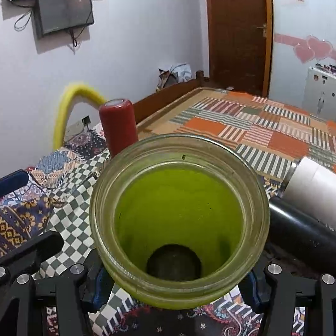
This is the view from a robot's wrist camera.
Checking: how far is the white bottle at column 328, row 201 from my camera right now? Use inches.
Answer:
6.7in
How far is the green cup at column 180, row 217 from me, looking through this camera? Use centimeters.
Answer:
11.4cm
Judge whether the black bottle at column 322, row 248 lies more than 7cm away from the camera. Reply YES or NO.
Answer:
YES
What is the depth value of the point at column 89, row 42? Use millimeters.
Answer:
1080mm
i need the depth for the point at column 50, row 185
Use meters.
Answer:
0.434m
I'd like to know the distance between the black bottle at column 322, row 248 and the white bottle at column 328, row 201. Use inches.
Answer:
2.5in
